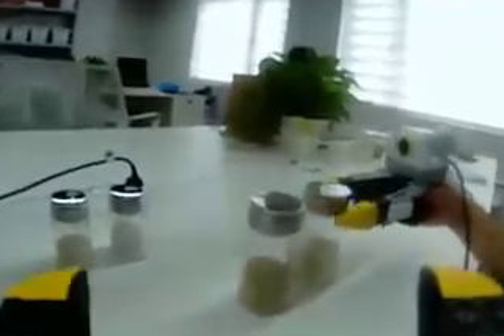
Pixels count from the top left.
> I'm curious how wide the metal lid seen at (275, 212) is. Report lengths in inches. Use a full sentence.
A grasp on the metal lid seen at (275, 212) requires a jaw opening of about 2.0 in.
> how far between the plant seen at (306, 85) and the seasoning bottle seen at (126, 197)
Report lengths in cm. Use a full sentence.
The plant seen at (306, 85) and the seasoning bottle seen at (126, 197) are 81.7 cm apart.
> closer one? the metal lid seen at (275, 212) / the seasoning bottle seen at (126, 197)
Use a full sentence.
Of the metal lid seen at (275, 212) and the seasoning bottle seen at (126, 197), the lower depth value goes to the metal lid.
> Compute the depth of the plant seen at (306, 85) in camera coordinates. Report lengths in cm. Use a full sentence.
From the viewpoint of this photo, the plant seen at (306, 85) is 107.3 cm away.
